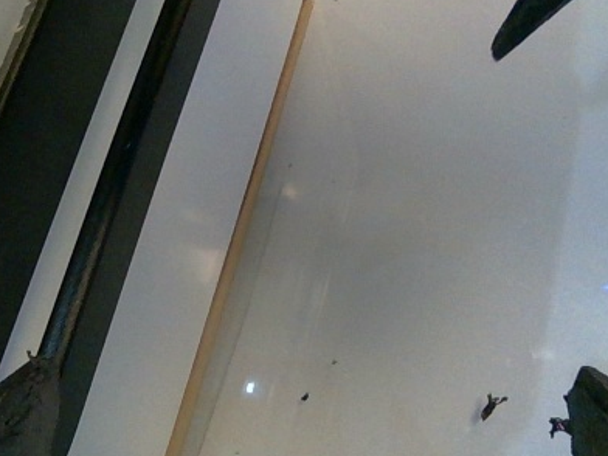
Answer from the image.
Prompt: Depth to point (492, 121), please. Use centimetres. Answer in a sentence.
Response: The depth is 29.9 cm.

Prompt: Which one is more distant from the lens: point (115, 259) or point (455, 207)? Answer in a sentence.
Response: Point (455, 207) lies farther out.

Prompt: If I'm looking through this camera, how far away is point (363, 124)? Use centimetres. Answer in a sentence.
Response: It's about 31.2 cm away.

